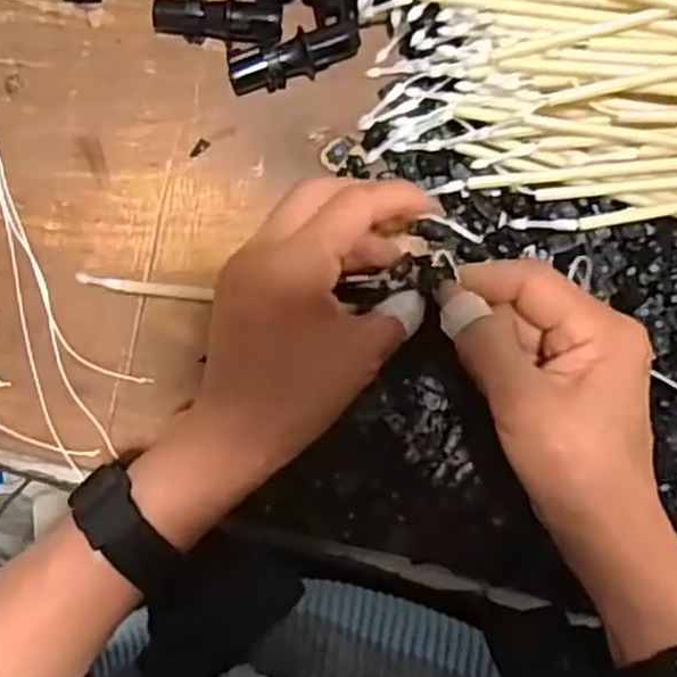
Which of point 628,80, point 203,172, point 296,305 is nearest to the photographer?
point 296,305

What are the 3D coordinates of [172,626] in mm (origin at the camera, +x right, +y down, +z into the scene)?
(-65, 109, 315)

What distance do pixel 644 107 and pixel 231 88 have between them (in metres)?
0.196

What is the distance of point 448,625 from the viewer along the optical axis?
41.0 cm

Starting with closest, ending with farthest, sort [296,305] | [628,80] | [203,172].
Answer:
[296,305] → [628,80] → [203,172]

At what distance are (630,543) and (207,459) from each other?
0.511ft

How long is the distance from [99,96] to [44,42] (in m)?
0.043

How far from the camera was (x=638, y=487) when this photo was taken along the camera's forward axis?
1.063 feet

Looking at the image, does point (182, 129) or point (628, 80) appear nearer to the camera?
point (628, 80)

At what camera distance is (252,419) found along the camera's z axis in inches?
12.39

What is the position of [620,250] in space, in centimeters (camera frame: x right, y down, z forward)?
(13.3, -4.3, 42.1)

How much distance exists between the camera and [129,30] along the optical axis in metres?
0.424

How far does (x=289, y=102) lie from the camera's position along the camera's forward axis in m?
0.426

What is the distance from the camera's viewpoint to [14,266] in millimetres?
413

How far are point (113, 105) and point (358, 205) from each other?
0.177 meters

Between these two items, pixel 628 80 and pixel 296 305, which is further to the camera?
pixel 628 80

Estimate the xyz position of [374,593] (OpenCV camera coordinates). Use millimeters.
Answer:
(15, 120, 406)

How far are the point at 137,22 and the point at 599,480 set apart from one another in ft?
1.036

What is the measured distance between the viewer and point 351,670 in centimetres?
37.7

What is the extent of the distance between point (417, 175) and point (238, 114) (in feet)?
0.320

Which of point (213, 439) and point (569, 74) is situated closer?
point (213, 439)

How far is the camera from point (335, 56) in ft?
1.367

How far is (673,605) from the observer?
31.9 cm
